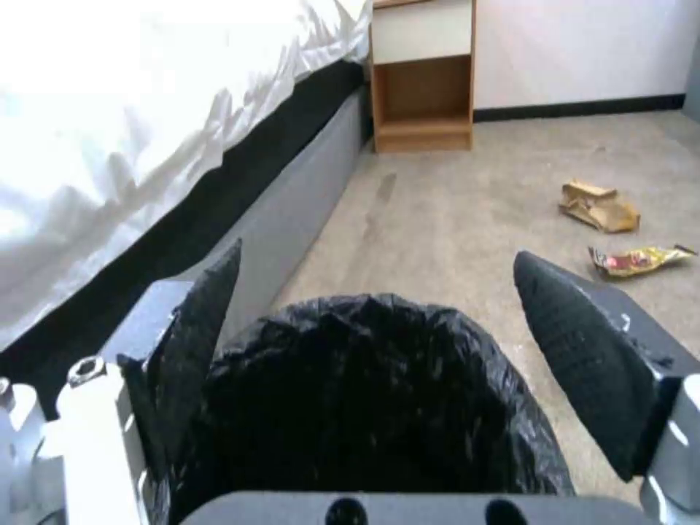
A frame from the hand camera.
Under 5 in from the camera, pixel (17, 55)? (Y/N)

N.

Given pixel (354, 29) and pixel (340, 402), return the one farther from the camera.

Pixel (354, 29).

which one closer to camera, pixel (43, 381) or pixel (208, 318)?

Pixel (208, 318).

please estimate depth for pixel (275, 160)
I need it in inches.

33.7 in.

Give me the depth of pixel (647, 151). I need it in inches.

47.8 in.

